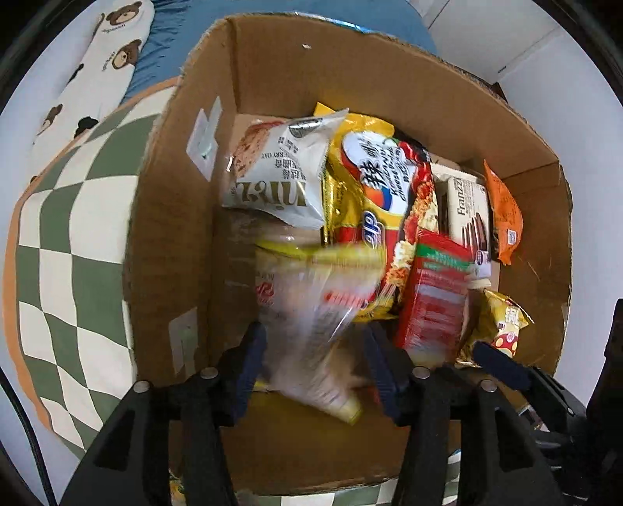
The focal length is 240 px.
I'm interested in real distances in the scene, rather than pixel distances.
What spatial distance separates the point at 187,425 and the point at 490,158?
29.8 centimetres

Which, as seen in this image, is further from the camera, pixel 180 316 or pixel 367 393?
pixel 367 393

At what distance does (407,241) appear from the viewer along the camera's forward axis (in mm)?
158

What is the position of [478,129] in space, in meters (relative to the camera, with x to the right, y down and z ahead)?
(0.143, -0.112, 0.142)

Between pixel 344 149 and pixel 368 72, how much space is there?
0.190 ft

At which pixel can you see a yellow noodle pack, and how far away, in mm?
(373,202), 148 mm

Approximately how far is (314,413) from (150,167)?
0.175 metres

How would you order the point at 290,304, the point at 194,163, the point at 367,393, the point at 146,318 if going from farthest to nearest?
the point at 367,393, the point at 290,304, the point at 194,163, the point at 146,318

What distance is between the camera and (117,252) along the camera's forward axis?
14.7cm

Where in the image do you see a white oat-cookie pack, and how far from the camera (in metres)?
(280, 171), 0.128 metres

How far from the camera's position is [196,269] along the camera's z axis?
132mm

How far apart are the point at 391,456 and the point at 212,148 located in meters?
0.217

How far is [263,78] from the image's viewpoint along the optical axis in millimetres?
117

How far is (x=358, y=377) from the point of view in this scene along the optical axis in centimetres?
18.9

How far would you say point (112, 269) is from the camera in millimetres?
147

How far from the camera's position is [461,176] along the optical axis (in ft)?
0.605

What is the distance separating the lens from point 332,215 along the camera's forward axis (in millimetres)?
162

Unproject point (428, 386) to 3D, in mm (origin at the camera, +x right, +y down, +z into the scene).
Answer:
(40, 43, 66)

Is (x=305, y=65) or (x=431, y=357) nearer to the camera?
(x=305, y=65)

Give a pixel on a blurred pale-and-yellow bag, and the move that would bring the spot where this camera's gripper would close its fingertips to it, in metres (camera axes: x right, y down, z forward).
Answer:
[307, 319], offset (-0.001, -0.002, 0.002)

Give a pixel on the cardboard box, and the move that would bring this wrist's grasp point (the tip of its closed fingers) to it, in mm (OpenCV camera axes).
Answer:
(373, 78), offset (41, -153, -15)
